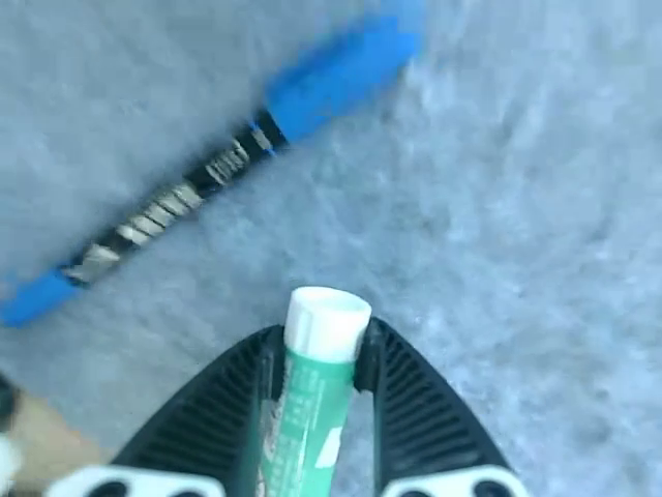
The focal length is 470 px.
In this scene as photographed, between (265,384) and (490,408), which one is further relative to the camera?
(490,408)

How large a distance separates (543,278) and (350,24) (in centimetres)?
9.2

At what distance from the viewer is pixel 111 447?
0.512 feet

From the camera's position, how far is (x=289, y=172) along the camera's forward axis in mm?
142

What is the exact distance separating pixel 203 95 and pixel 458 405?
0.113m

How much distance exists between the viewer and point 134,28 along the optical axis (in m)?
0.144

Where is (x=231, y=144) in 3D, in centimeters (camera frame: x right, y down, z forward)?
(-3.5, -3.2, 14.4)

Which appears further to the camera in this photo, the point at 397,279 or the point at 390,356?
the point at 397,279

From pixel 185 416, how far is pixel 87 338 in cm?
8.3

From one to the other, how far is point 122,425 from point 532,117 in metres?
0.159

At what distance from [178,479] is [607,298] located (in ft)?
0.388

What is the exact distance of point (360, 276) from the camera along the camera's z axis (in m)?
0.140

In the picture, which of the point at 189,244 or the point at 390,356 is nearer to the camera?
the point at 390,356

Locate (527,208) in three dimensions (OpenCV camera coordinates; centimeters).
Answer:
(5.1, -1.1, 13.1)

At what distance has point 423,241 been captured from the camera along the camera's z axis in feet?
0.445

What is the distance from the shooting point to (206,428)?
8.9 cm

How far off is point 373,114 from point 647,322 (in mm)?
98

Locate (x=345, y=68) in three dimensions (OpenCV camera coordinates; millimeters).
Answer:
(1, -52, 136)

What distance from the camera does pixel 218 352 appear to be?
14.8cm

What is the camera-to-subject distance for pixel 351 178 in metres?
0.139

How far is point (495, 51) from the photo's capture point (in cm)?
13.0
